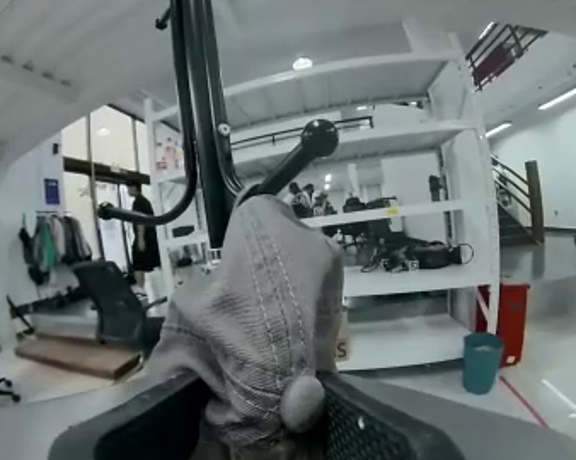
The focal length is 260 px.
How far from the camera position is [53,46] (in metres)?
1.387

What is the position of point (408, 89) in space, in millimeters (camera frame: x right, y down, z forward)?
(848, -970, 1642)

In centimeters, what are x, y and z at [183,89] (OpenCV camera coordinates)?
(-10.1, -14.4, 22.9)

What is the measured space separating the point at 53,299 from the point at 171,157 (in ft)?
10.913

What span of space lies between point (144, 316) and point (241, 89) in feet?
4.819

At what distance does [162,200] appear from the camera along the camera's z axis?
4.953 ft

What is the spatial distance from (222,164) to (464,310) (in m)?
1.898

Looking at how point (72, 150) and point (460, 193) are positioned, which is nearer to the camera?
point (460, 193)

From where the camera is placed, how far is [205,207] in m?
0.233

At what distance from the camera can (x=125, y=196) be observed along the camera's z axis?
4937 mm

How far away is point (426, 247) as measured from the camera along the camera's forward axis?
151.8cm

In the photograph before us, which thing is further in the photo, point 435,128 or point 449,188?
point 449,188

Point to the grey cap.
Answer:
(256, 312)

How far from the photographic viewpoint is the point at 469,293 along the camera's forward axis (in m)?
1.494

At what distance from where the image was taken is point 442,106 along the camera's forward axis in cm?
152.9

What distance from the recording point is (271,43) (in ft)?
7.110

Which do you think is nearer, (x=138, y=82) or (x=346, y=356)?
(x=346, y=356)

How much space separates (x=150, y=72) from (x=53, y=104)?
1171 millimetres
